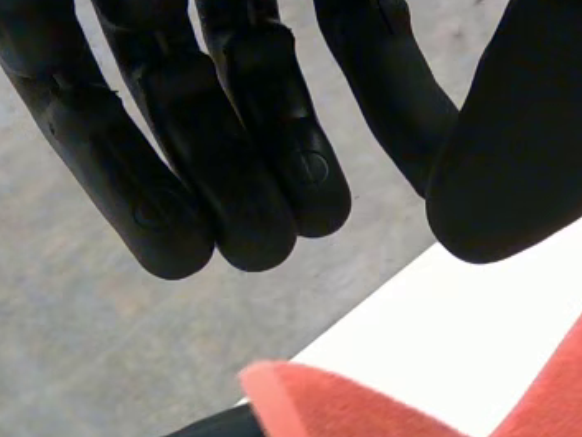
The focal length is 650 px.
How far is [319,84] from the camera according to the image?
2.064 ft

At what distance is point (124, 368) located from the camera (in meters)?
0.62

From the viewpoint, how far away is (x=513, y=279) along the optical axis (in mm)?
477

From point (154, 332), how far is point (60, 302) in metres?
0.09

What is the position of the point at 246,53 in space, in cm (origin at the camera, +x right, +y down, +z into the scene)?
(-0.9, -3.3, 13.6)

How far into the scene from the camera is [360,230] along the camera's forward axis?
2.099 feet

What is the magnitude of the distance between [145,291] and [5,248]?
0.417 ft

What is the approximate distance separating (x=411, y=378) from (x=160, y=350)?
27.1cm

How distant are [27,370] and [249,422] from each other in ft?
1.42

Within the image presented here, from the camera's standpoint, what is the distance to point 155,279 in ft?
2.02

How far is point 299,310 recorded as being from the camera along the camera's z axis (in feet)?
2.09

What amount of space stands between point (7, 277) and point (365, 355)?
32.8 cm

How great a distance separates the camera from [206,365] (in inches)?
24.74

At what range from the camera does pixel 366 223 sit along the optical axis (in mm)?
640

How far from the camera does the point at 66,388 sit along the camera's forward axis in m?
0.61

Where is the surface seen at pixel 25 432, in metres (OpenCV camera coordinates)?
(-0.251, 0.204, 0.610)

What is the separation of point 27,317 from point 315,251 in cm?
27.4

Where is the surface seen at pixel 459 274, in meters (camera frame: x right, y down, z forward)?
(0.143, 0.048, 0.541)
